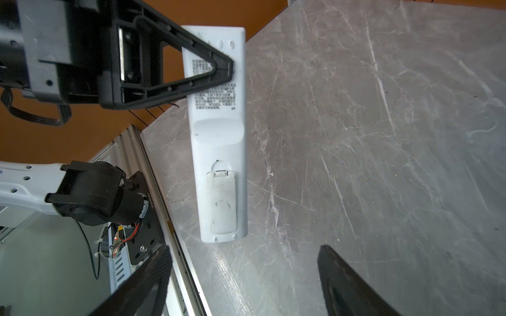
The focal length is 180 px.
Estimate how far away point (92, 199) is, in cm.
27.5
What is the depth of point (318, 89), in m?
0.384
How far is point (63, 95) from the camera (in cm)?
9.3
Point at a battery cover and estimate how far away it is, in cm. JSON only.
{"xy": [222, 202], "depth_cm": 16.3}
